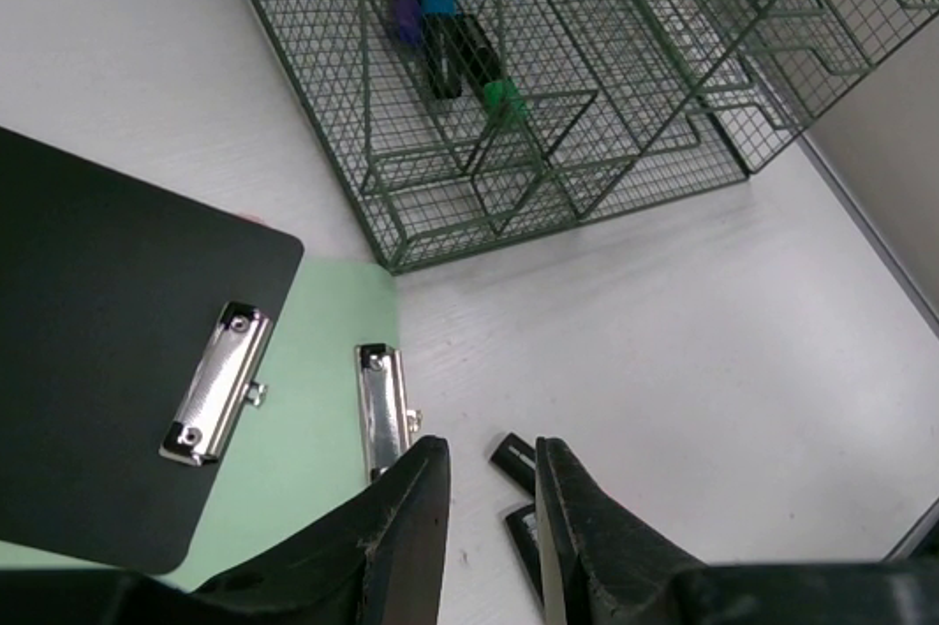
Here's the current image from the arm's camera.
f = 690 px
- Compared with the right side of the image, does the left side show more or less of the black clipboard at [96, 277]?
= more
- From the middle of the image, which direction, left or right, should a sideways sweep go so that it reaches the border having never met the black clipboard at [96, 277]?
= right
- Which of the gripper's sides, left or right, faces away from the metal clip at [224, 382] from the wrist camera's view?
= right
